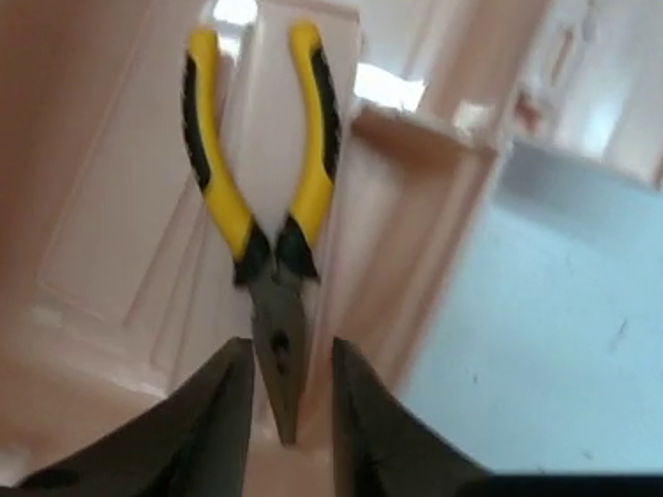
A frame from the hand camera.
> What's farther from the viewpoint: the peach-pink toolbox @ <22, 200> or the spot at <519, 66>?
The peach-pink toolbox @ <22, 200> sits farther back.
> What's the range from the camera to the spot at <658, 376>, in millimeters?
305 millimeters or so.
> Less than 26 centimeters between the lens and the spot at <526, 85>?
Yes.
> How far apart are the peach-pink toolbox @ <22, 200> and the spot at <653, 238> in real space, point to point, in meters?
Estimated: 0.27 meters.
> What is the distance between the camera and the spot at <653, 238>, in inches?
It's 12 inches away.
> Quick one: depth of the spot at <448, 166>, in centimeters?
The camera is 21 centimeters from the spot at <448, 166>.
